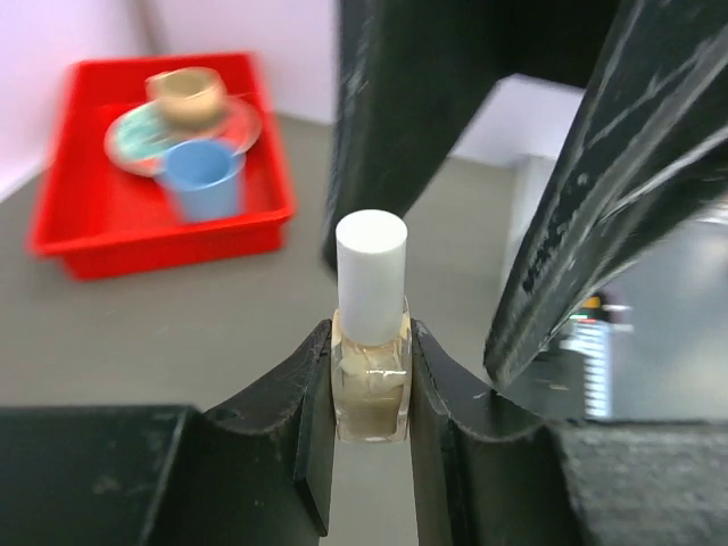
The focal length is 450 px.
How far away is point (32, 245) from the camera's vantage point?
0.478 metres

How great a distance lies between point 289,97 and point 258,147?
170mm

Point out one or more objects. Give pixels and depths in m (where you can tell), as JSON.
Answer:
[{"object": "blue cup", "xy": [203, 183]}, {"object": "small tan nail polish bottle", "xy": [372, 393], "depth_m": 0.111}]

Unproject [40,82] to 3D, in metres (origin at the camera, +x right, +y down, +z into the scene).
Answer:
(-0.508, -0.295, 0.678)

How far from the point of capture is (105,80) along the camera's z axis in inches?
29.52

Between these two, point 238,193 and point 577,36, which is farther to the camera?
point 238,193

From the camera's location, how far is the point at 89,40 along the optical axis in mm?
734

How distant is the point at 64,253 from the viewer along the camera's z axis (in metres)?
0.482

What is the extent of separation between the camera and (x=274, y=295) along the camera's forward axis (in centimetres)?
55.6

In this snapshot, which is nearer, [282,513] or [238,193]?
[282,513]

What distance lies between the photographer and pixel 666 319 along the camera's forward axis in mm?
574

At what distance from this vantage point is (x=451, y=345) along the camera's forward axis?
53.0 centimetres

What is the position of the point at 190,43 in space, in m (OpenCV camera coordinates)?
(-0.338, -0.434, 0.830)

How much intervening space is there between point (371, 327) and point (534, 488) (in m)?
0.071

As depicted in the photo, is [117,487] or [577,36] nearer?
[117,487]

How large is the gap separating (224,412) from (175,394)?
0.444 metres

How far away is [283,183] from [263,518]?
0.537m

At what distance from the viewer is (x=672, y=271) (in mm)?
629
